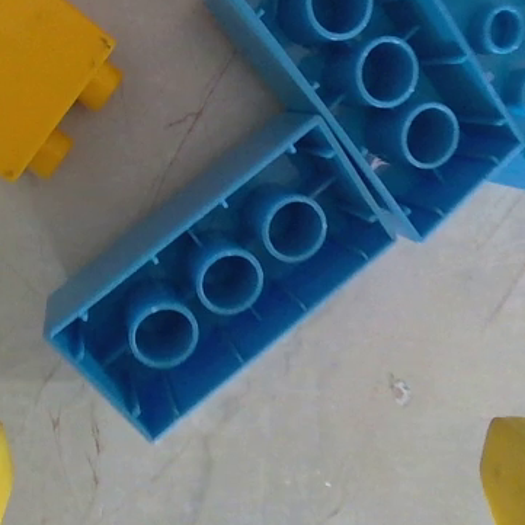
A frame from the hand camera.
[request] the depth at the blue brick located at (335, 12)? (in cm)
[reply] 10.7
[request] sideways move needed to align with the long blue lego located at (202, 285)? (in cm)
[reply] 0.8 to the left
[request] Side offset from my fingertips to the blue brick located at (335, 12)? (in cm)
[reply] 1.7 to the right
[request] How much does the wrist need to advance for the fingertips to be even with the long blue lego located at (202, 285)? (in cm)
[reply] 2.8
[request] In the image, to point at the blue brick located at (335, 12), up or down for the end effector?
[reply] up
